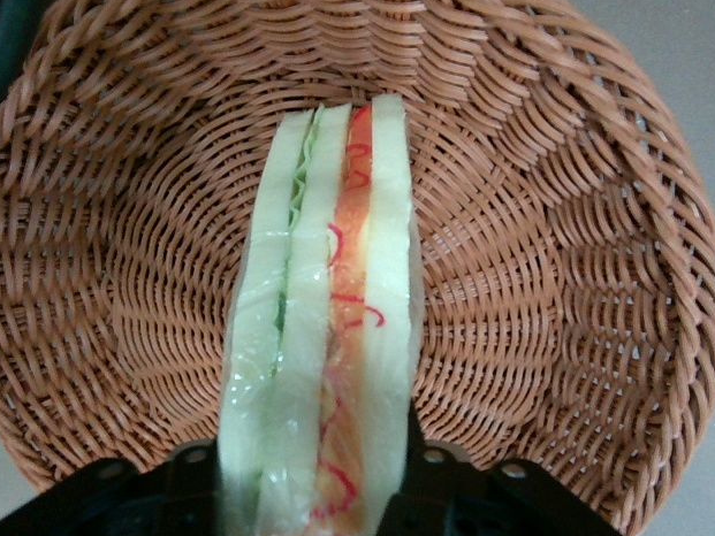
Range to the surface at column 569, row 431 (mm)?

192 mm

Checking: how far is the sandwich at column 326, row 292 from my camera right now (mm)?

124 mm

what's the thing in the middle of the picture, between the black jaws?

it's a sandwich in clear plastic wrap, with white bread and orange and green filling.

Tell me how much more distant the surface at column 70, row 407 is than the surface at column 510, row 460. Give it in mm.

102 mm

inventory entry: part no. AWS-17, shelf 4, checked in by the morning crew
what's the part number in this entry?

the part number is AWS-17.

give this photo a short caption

robot gripper with a wrapped sandwich at a wicker basket

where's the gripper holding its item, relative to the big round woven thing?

over the inside of it

If I'm looking through this camera, how far away is the surface at column 439, row 410 (mm)?

211 mm

